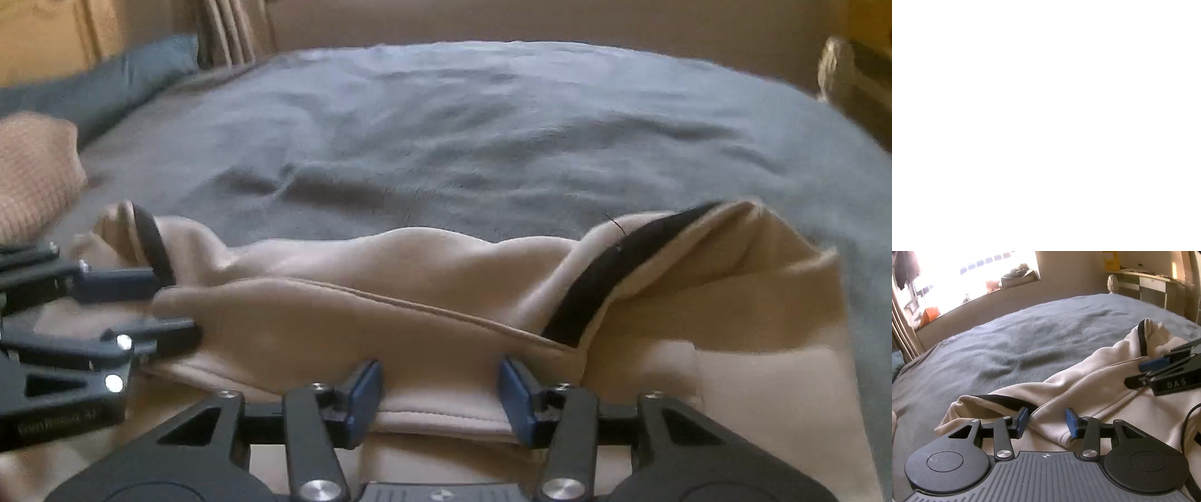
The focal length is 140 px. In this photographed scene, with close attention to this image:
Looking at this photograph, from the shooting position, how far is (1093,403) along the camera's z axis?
0.167 m

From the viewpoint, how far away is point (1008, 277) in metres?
1.219

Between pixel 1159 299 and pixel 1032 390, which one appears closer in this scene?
pixel 1032 390

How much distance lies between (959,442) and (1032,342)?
0.318 meters

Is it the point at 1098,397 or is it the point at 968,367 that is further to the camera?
the point at 968,367

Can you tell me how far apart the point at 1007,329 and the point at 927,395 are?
0.341 m

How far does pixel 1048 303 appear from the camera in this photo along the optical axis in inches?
27.73

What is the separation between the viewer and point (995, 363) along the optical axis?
0.307 metres

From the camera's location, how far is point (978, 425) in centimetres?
8.5

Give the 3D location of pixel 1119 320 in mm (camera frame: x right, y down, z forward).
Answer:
(222, -174, 380)

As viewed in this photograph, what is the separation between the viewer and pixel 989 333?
0.499 m

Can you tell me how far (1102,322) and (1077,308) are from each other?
0.617ft

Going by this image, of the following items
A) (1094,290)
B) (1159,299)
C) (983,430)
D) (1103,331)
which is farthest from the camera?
(1094,290)

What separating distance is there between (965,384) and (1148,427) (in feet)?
1.060

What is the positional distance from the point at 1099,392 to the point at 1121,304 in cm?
56.3

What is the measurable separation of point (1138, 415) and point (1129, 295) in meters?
1.501

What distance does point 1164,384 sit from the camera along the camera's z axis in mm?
112

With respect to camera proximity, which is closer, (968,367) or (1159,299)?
(968,367)

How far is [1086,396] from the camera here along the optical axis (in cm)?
16.9

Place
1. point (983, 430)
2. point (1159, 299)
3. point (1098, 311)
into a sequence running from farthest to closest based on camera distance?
point (1159, 299)
point (1098, 311)
point (983, 430)

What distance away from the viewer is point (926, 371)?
38.7cm

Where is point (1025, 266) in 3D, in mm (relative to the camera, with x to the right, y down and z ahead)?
(-268, -1367, 1375)

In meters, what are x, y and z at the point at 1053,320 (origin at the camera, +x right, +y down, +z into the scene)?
(0.019, -0.186, 0.453)
